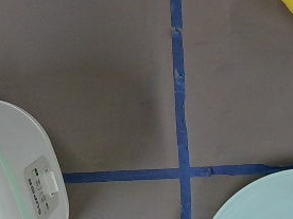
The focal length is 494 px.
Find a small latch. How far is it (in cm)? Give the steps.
Position in the image: (50, 183)
Endpoints: (44, 170), (53, 195)
Size in the image = √((53 - 44)² + (195 - 170)²) = 27 px
Physical size ≈ 2.2 cm
Depth = focal length · physical size / size in the image = 494 · 2.2 / 27 = 40.3 cm
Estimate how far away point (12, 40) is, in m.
0.452
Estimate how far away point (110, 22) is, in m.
0.450
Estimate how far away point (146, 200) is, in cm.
47.7
